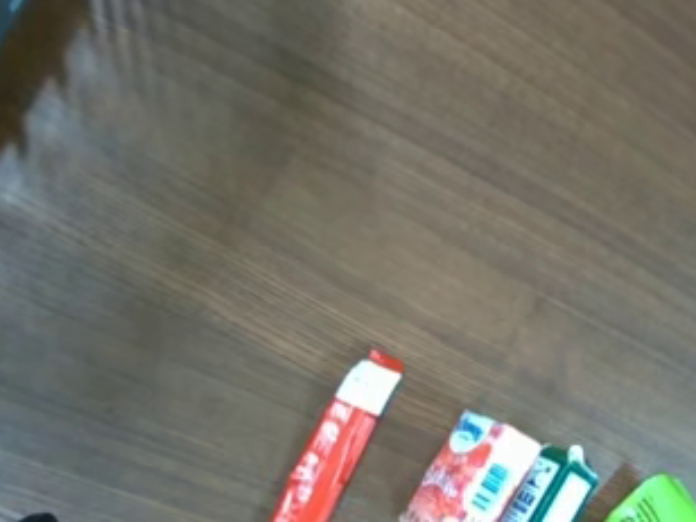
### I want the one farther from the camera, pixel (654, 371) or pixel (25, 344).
pixel (654, 371)

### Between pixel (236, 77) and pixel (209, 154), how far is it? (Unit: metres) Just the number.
0.043

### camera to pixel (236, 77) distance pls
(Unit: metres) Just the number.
0.394

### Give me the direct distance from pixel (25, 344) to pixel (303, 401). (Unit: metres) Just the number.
0.135

